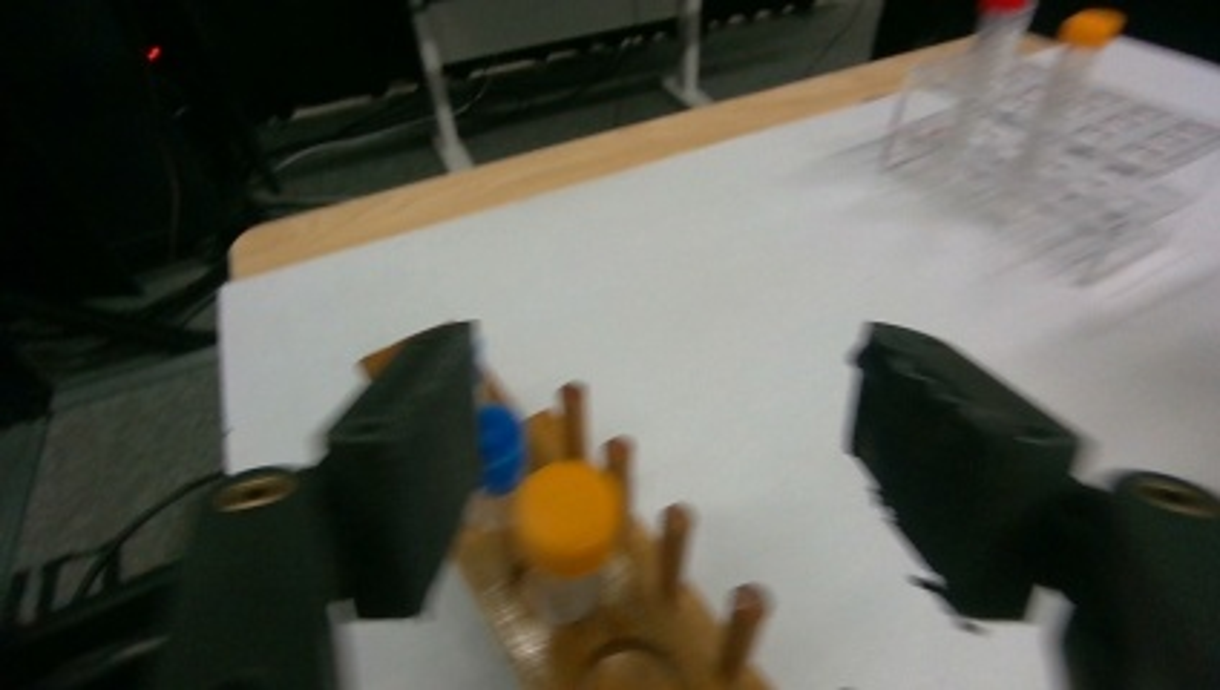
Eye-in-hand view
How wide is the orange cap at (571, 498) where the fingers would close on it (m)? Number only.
0.021
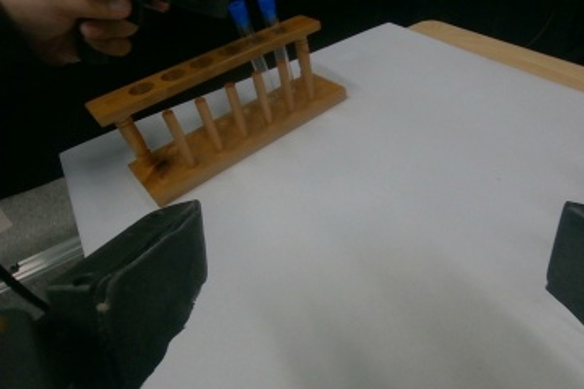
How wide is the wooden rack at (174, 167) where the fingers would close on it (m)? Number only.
0.103
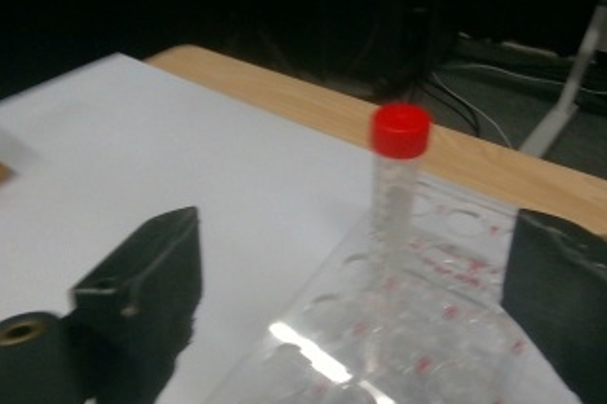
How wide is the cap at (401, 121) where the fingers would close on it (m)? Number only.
0.018
